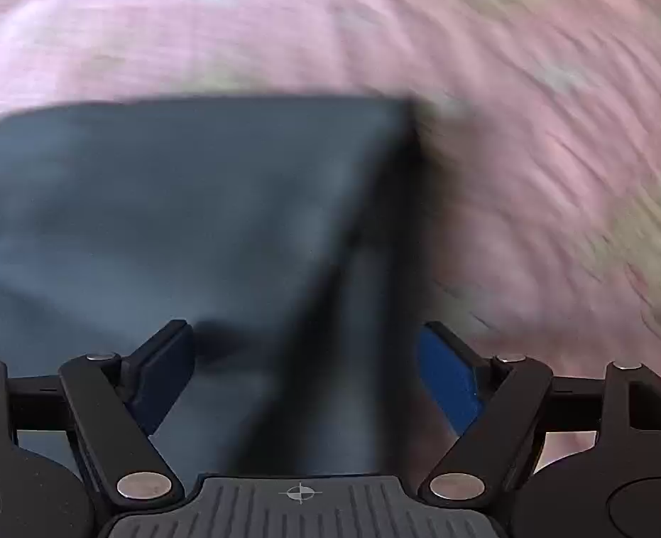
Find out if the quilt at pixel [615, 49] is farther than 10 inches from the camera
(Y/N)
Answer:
N
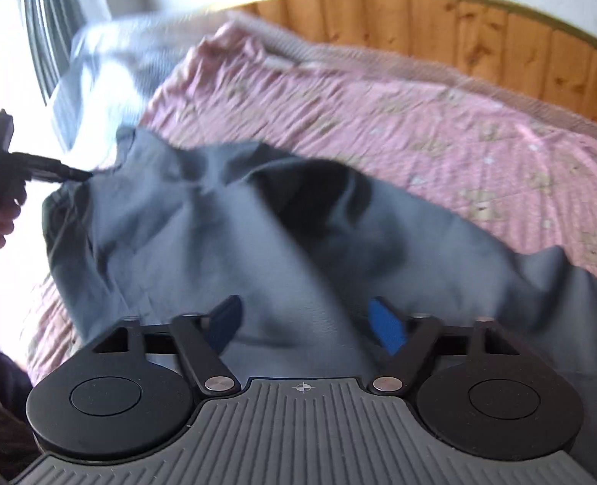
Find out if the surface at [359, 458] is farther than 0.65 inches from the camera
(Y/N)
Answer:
Y
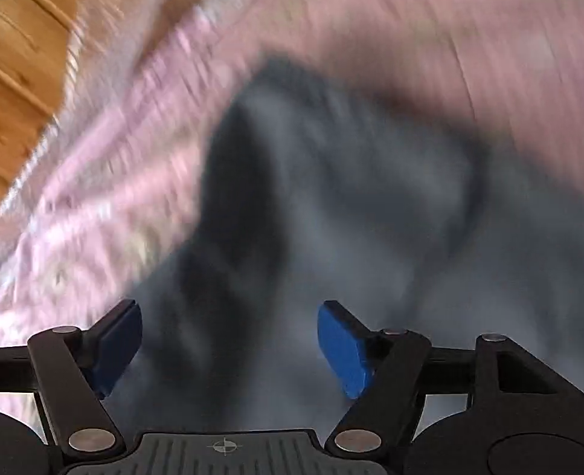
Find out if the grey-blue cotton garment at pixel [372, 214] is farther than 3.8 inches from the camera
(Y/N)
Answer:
Y
